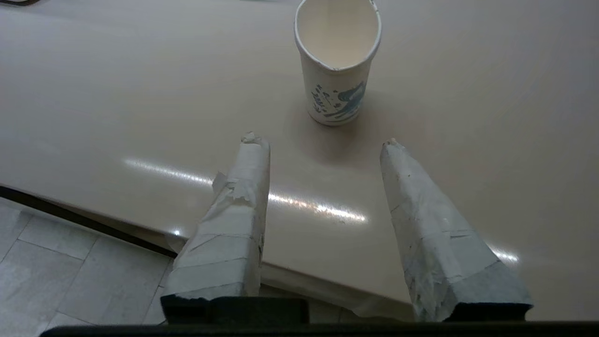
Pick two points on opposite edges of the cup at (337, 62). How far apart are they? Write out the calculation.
Actual span: about 4.5 cm
Edges: (301, 62), (370, 62)
Apparent span = 370 - 301 = 69 px
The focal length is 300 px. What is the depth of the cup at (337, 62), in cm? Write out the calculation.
Depth = focal length * actual span / apparent span = 300 * 4.5 / 69 = 19.6 cm
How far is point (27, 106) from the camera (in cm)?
31.9
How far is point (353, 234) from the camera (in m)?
0.231
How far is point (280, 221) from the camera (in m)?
0.240
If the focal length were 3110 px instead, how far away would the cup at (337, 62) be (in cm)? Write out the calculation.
Depth = focal length * actual span / apparent span = 3110 * 4.5 / 69 = 202.8 cm
